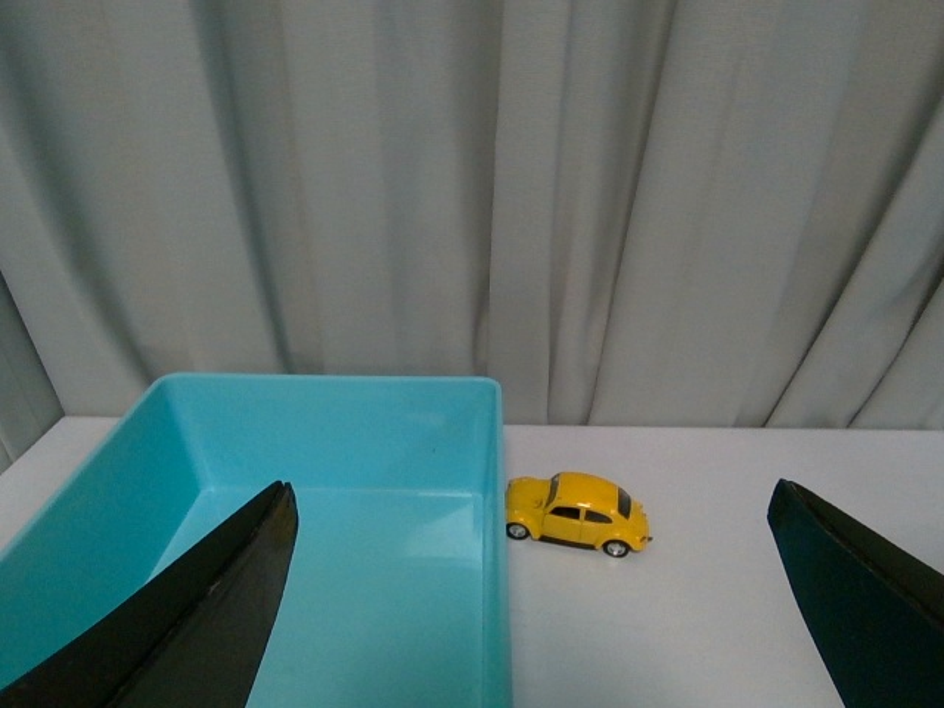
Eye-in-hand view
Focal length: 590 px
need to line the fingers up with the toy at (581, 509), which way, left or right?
Right

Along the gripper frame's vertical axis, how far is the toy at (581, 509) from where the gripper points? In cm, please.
21.5 centimetres down

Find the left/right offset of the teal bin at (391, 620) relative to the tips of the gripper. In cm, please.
5.9 centimetres left

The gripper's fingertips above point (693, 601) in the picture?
Yep

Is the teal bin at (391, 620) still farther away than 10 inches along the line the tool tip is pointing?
Nope

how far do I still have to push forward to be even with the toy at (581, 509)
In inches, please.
8.5 inches

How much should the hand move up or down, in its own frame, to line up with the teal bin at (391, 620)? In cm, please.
25.4 centimetres down

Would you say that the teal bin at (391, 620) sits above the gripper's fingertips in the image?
Nope

